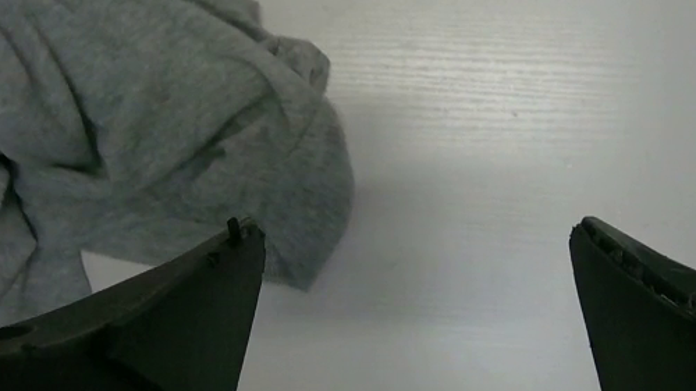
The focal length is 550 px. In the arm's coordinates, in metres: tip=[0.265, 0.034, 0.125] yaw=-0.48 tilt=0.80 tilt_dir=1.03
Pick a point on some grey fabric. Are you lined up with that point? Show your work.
Grey fabric: pixel (142, 117)
Going straight down, the gripper lands at: (403, 176)
Gap right in the picture ≈ -0.114 m
Gap up in the picture ≈ 0.032 m
Picture right, in the arm's axes = (cos(yaw), sin(yaw)) = (cos(-0.48), sin(-0.48)) = (0.887, -0.462)
Picture up, in the arm's axes = (-sin(yaw), cos(yaw)) = (0.462, 0.887)
Move = gap right × picture right + gap up × picture up = -0.114 × (0.887, -0.462) + 0.032 × (0.462, 0.887) = (-0.086, 0.081) m
Goal = tip + move = (0.265, 0.034) + (-0.086, 0.081) = (0.179, 0.115) m
Length of the move = √((-0.086)² + 0.081²) = 0.118 m
Lined up (within 0.02 m)? 0.118 ≥ 0.02, so no
